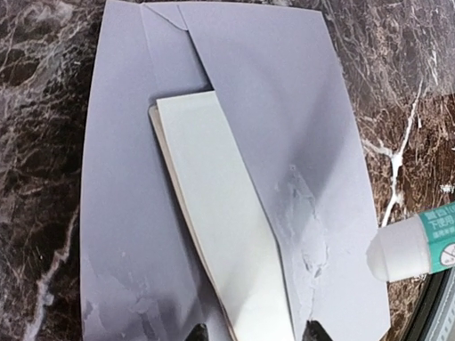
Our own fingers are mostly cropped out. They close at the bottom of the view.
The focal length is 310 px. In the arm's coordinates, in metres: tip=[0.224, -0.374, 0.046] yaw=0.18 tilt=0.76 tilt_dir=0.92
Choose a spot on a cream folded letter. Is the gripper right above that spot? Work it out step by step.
Cream folded letter: at (214, 199)
Going straight down, the gripper lands at: (225, 316)
Gap right in the image ≈ -0.003 m
Gap up in the image ≈ 0.045 m
Image right, in the arm's axes = (cos(yaw), sin(yaw)) = (cos(0.18), sin(0.18)) = (0.984, 0.179)
Image up, in the arm's axes = (-sin(yaw), cos(yaw)) = (-0.179, 0.984)
Move = gap right * image right + gap up * image up = -0.003 * (0.984, 0.179) + 0.045 * (-0.179, 0.984) = (-0.011, 0.044) m
Goal = tip + move = (0.224, -0.374) + (-0.011, 0.044) = (0.213, -0.330) m
Distance to move = sqrt((-0.011)^2 + 0.044^2) = 0.045 m
Lined up (within 0.02 m)? 0.045 >= 0.02, so no
